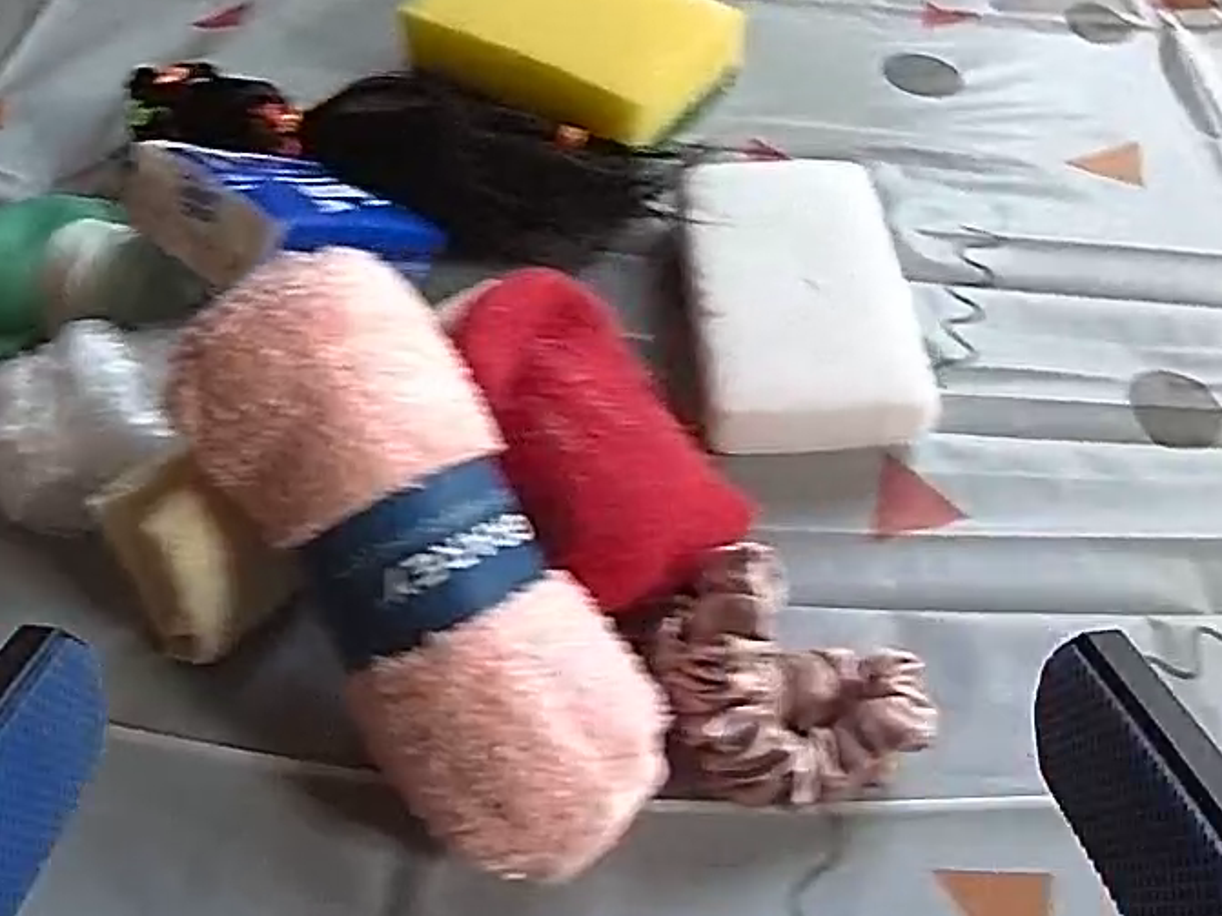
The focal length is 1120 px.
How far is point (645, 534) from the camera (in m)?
0.224
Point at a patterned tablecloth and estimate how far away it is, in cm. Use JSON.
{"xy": [1215, 166], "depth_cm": 35.7}
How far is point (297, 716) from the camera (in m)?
0.225
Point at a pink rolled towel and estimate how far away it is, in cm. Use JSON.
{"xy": [414, 549], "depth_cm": 19.4}
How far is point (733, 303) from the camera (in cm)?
29.1
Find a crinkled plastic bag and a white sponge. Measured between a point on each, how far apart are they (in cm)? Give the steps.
Crinkled plastic bag: at (59, 412), depth: about 23.4 cm
White sponge: at (805, 303), depth: about 28.9 cm
Offset in the image plane: about 17.9 cm
Depth offset = 28.9 - 23.4 = 5.5 cm
Total distance = sqrt(offset in the image plane^2 + depth offset^2) = sqrt(17.9^2 + 5.5^2) = 18.7 cm
